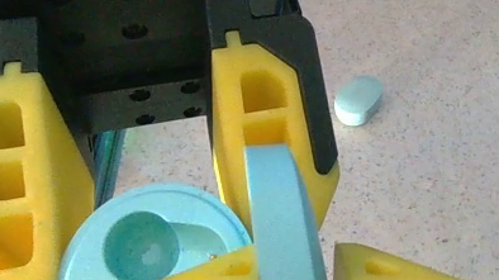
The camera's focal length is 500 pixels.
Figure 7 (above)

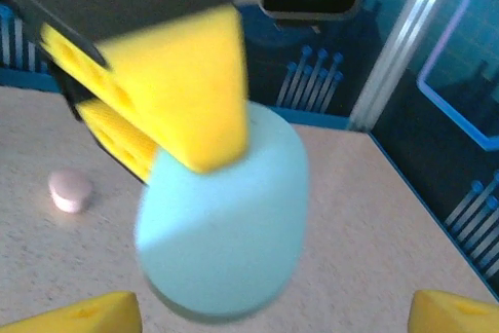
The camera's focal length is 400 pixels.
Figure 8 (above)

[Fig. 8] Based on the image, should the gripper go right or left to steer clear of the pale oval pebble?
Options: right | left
right
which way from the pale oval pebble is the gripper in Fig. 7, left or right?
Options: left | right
left
